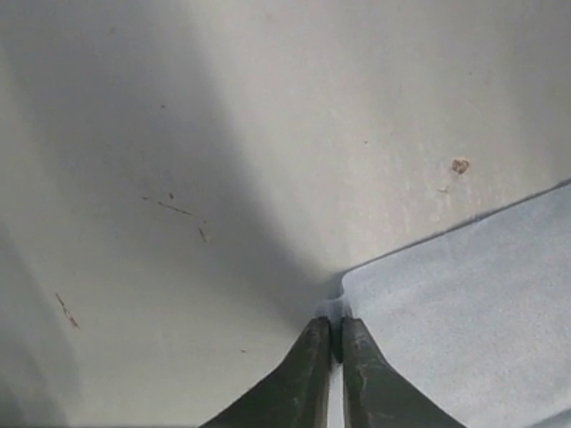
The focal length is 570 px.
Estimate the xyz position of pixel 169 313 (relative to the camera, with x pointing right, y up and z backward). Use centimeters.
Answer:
(-3.0, -2.6, -14.7)

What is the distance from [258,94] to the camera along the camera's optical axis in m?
0.130

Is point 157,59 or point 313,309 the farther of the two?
point 313,309

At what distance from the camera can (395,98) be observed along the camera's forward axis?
5.19 inches

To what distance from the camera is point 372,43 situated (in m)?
0.128

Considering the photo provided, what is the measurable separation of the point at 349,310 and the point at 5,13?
0.103 meters

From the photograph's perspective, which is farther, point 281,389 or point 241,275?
point 241,275

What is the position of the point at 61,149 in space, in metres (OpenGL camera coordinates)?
(-0.050, 0.014, -0.132)

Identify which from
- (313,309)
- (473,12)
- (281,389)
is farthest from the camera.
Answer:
(313,309)

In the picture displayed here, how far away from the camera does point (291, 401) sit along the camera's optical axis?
0.291ft

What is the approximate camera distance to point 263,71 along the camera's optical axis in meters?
0.129

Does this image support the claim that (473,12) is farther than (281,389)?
Yes

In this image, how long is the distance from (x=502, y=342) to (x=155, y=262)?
98 millimetres

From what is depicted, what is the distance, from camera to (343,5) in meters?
0.125

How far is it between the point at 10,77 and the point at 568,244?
141mm

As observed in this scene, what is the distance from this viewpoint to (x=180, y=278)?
0.471ft

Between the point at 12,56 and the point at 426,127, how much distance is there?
0.092 m

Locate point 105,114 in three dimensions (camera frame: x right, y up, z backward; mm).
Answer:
(-39, 22, -130)

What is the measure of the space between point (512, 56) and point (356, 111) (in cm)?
3.9

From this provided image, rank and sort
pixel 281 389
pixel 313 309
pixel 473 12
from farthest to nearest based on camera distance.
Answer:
pixel 313 309
pixel 473 12
pixel 281 389

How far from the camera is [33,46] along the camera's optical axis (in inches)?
4.94

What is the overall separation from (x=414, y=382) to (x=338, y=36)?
0.096 m

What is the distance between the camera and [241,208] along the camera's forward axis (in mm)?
138
